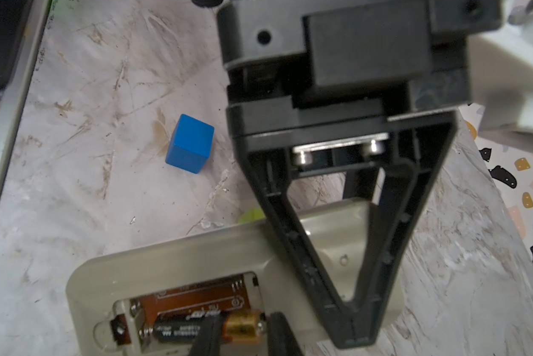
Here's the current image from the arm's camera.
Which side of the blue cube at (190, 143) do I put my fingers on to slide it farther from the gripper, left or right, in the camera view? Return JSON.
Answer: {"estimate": "right"}
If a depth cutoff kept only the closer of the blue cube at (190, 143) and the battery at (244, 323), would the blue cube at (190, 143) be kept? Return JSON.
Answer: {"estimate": "no"}
